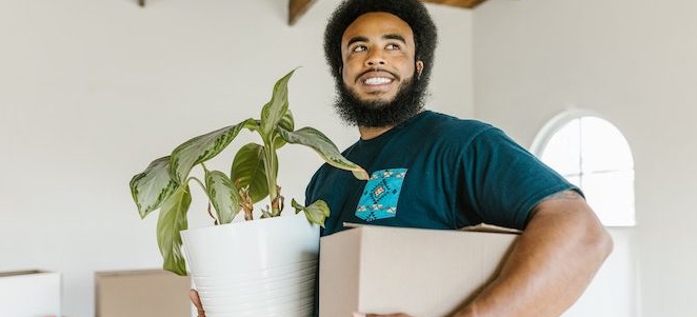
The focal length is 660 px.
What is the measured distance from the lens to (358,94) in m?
1.38

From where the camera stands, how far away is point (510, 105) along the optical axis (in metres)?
4.33

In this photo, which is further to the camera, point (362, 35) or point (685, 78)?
point (685, 78)

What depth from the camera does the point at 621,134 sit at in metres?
3.47

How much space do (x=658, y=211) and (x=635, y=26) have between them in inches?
37.7

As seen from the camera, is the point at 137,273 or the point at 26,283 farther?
the point at 137,273

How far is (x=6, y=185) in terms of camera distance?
11.9ft

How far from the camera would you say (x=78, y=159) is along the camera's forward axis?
3788 mm

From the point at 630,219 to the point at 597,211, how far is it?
257mm

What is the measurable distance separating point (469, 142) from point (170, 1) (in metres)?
3.42

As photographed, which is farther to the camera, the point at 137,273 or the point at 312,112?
the point at 312,112

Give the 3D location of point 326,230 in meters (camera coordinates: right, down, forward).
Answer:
(-0.04, 0.14, 1.24)

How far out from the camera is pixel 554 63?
3.96m

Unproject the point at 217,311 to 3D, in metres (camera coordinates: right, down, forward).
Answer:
(-0.19, 0.22, 0.97)

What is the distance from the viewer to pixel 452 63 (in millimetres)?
4751

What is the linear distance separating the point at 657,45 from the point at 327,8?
213 cm

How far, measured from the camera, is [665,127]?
3.14 meters

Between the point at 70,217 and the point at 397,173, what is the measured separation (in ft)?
10.2

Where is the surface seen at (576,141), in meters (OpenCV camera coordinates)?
(1.38, -0.10, 3.95)

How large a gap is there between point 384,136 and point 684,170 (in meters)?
2.27

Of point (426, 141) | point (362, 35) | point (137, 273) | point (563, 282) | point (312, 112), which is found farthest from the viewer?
point (312, 112)

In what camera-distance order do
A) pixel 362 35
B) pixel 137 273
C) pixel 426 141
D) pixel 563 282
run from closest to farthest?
pixel 563 282 → pixel 426 141 → pixel 362 35 → pixel 137 273

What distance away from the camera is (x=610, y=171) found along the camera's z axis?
3685 mm
